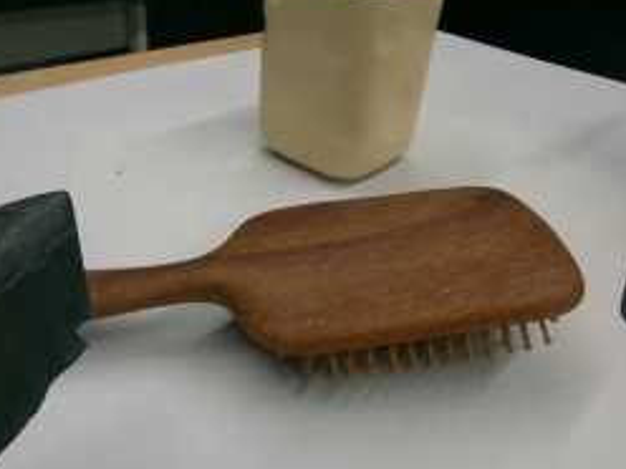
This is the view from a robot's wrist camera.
### What's the camera's distance to the hairbrush at (364, 263)? Round it.
19 cm

### How much deeper does the spot at (238, 3) sit in the image than the spot at (119, 69)? Round it.
147 cm

### Give an estimate of the distance between the hairbrush at (364, 263) and the cup at (347, 66). Round it.
14 cm

### distance from camera to the cup at (347, 66)? Round it.
29 cm

### Figure out whether the spot at (324, 349) or the spot at (622, 230) is nearer the camera.
the spot at (324, 349)

